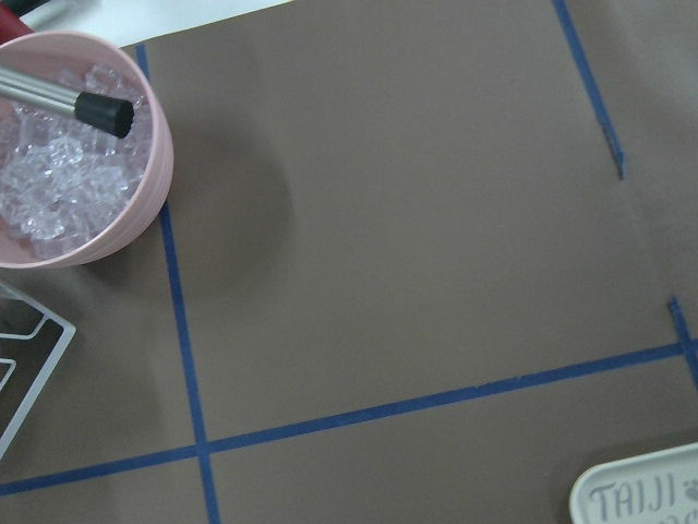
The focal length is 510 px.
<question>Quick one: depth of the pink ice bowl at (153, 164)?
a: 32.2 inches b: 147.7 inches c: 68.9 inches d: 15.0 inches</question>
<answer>d</answer>
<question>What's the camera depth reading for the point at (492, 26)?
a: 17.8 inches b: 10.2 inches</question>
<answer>a</answer>
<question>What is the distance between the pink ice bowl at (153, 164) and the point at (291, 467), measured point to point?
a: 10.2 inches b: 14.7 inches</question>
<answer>a</answer>
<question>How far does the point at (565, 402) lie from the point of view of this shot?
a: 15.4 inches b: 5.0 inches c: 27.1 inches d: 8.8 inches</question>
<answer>a</answer>
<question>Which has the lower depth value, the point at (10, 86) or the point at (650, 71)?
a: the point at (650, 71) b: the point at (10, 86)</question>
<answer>b</answer>
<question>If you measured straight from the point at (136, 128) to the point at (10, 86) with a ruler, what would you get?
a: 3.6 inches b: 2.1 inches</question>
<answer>a</answer>
